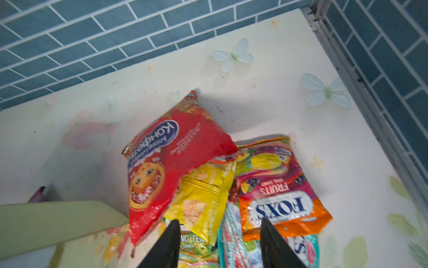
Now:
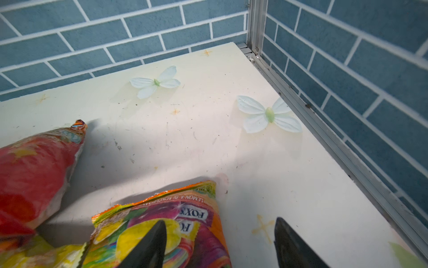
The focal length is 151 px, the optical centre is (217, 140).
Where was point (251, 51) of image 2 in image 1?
[315, 17]
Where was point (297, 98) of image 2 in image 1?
[352, 71]
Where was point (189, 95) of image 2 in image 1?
[262, 70]
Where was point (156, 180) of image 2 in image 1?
[250, 133]
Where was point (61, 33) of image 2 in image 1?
[163, 13]
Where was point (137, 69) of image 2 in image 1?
[214, 41]
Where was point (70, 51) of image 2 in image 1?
[166, 27]
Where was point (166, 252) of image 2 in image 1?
[277, 166]
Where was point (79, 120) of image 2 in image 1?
[193, 91]
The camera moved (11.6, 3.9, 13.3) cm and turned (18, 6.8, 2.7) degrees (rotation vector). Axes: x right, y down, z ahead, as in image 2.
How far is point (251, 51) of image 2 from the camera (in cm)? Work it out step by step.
In image 1: (315, 17)
Lens distortion: small, but non-square pixels can throw off triangulation
Depth ≈ 40.0 cm
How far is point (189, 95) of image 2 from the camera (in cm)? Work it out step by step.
In image 1: (262, 70)
Lens distortion: small, but non-square pixels can throw off triangulation
Depth ≈ 29.0 cm
